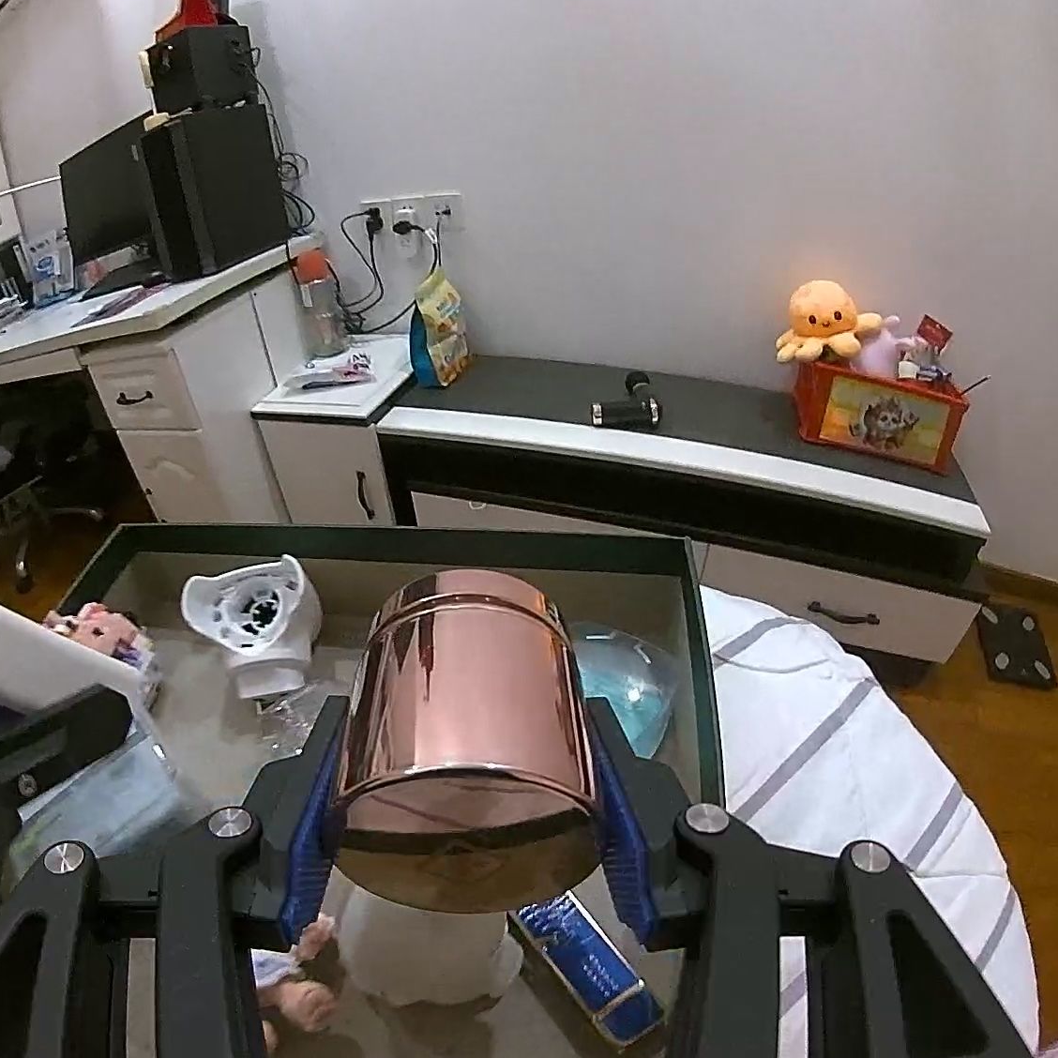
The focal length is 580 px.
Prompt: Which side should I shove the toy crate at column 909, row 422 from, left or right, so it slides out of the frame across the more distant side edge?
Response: right

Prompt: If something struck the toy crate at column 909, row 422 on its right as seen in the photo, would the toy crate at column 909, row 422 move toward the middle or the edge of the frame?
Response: the middle

